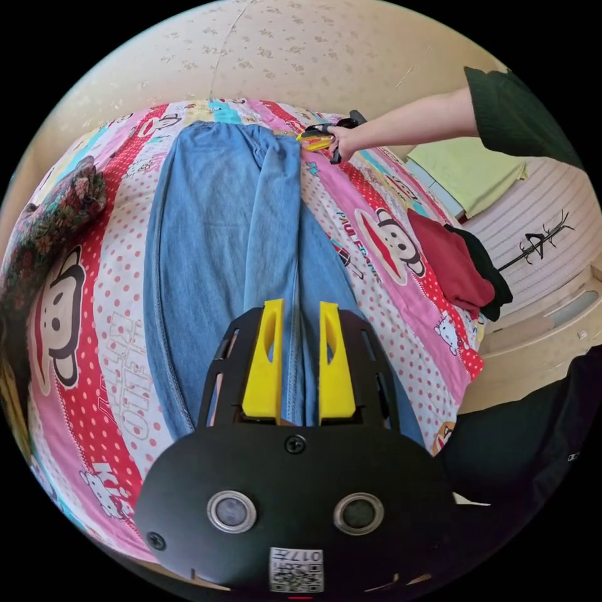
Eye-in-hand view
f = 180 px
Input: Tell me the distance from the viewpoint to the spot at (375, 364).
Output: 79mm
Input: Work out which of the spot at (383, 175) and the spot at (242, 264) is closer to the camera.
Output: the spot at (242, 264)
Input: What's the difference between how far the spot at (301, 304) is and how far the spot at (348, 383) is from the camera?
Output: 118mm
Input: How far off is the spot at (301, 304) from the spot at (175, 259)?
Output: 145mm
